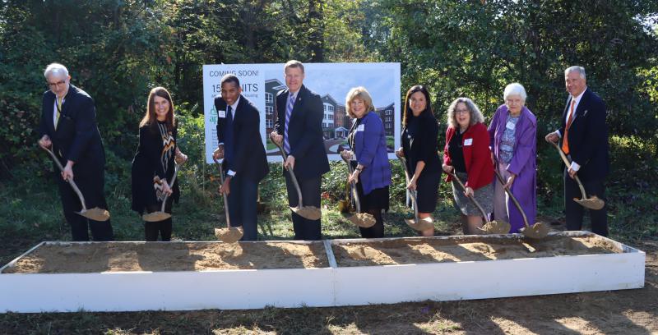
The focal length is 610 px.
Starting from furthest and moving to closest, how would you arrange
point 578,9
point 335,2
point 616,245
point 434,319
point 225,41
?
point 335,2 > point 225,41 > point 578,9 > point 616,245 > point 434,319

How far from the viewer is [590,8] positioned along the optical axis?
8078 millimetres

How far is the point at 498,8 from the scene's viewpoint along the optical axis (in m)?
8.20

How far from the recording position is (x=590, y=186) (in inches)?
199

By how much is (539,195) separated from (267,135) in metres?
3.69

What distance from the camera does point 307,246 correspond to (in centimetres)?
467

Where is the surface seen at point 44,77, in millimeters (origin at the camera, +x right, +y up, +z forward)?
(-3514, 1111, 7551)

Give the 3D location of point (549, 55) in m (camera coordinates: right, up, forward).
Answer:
(2.94, 1.49, 8.14)

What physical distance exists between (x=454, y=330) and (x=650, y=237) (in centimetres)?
365

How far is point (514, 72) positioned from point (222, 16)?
26.0ft

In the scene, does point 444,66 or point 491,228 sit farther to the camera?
point 444,66

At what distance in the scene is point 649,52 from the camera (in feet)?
26.4

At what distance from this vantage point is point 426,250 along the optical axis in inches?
182

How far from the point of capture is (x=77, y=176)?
488cm

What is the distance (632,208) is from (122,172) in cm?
643

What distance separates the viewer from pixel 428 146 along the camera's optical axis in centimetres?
479

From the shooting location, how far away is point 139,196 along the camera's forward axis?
4.96 m

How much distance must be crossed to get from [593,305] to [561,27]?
16.8 ft

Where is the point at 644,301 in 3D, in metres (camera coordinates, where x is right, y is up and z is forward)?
(2.16, -0.92, 4.20)

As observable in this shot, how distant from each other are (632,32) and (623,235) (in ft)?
10.0

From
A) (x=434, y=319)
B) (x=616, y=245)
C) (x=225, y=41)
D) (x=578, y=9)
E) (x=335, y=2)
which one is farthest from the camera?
(x=335, y=2)

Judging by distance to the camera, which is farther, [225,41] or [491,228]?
[225,41]

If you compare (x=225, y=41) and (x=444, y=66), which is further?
(x=225, y=41)
